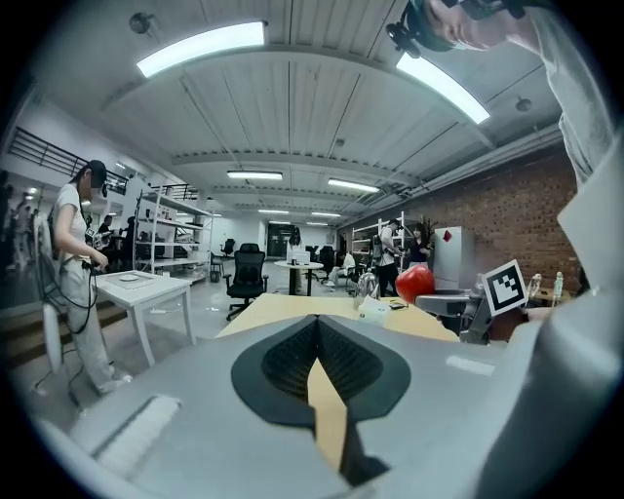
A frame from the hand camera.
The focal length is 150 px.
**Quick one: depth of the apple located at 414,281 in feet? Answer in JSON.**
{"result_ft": 0.8}

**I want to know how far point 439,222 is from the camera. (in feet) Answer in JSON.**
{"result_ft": 8.3}

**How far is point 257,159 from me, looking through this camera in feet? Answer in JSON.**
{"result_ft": 8.0}

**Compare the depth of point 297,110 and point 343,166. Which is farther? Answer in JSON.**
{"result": "point 343,166"}

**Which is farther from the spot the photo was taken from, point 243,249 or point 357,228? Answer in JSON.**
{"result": "point 357,228"}

